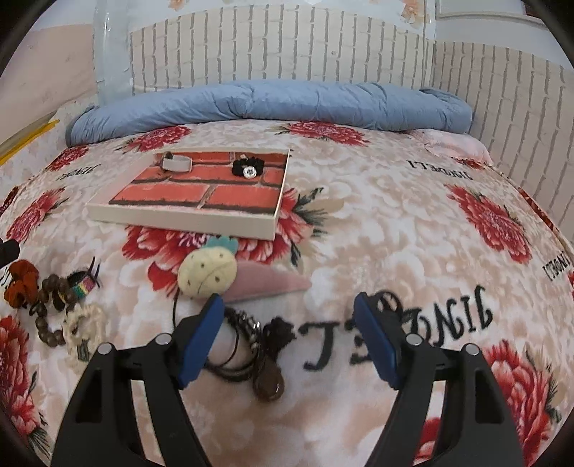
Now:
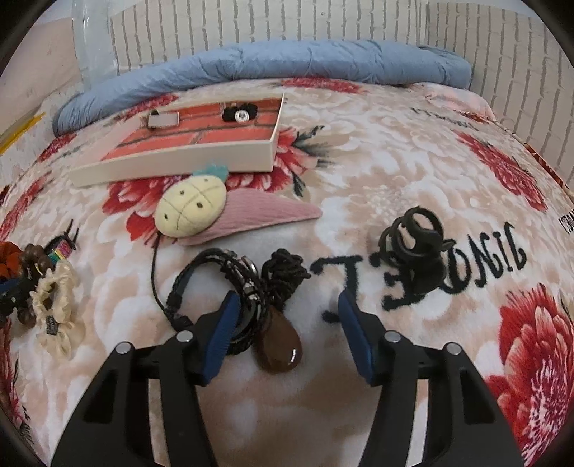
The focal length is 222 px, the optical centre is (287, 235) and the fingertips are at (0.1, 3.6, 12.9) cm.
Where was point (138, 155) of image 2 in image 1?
[155, 209]
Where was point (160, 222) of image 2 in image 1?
[183, 285]
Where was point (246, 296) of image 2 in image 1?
[250, 343]
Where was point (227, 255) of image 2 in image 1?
[238, 315]
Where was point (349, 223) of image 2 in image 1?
[332, 294]
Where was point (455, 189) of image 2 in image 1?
[433, 256]
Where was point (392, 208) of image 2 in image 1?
[371, 279]
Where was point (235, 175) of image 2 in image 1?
[243, 240]
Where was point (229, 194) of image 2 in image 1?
[239, 267]
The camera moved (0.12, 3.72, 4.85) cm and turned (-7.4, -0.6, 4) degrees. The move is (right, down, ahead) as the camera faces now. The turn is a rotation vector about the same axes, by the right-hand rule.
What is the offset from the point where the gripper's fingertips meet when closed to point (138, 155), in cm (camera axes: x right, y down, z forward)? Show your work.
Match in image 1: (155, 209)
Lens distortion: too large to triangulate
Depth ≈ 19.6 cm
Right of the camera ≈ -16.8 cm
Down from the camera ≈ -9.0 cm
Offset = (right, down, depth) - fingertips = (-16.8, -9.0, 19.6) - (0.1, 3.6, 12.9) = (-16.9, -12.6, 6.7) cm
Would closing now pinch that exact spot? no
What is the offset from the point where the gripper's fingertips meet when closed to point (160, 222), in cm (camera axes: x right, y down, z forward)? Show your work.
Match in image 1: (183, 285)
Lens distortion: too large to triangulate
Depth ≈ 14.1 cm
Right of the camera ≈ -9.2 cm
Down from the camera ≈ -0.9 cm
Offset = (right, down, depth) - fingertips = (-9.2, -0.9, 14.1) - (0.1, 3.6, 12.9) = (-9.3, -4.5, 1.2) cm
Would closing now pinch that exact spot? no
